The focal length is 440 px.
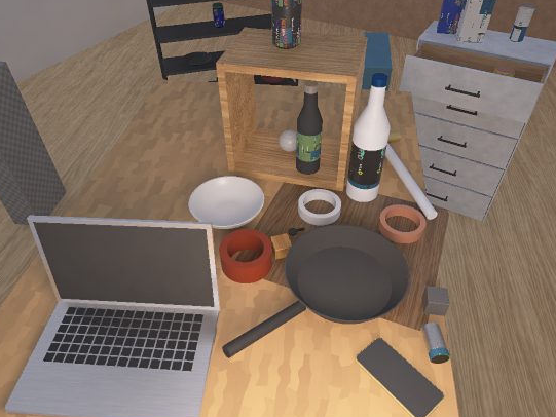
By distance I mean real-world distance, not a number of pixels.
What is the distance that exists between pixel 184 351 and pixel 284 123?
0.768m

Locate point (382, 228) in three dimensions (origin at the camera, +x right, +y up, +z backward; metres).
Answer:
(0.230, -0.044, -0.964)

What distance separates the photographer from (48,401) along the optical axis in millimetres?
696

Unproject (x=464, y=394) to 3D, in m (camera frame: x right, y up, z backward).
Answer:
(0.675, -0.677, -1.590)

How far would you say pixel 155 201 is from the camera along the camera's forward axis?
3.486ft

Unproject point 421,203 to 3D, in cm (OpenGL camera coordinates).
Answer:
(33.1, 1.1, -101.4)

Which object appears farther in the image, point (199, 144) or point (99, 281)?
point (199, 144)

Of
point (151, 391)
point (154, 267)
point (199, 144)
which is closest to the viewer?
point (151, 391)

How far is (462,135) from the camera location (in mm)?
2003

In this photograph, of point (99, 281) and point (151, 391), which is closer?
point (151, 391)

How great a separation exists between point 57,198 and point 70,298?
68.61 inches

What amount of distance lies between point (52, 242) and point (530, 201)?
233.9 centimetres

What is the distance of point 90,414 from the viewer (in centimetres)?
68.0

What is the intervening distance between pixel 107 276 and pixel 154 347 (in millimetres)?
157

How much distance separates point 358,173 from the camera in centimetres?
99.9

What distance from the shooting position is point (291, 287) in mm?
822

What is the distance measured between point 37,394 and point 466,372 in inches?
58.58

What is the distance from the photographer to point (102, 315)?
0.812m

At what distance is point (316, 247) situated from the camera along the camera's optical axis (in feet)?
3.052

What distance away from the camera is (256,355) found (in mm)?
764

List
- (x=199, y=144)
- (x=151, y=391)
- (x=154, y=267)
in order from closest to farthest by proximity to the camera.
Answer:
(x=151, y=391), (x=154, y=267), (x=199, y=144)

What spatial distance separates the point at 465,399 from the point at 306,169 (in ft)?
3.612
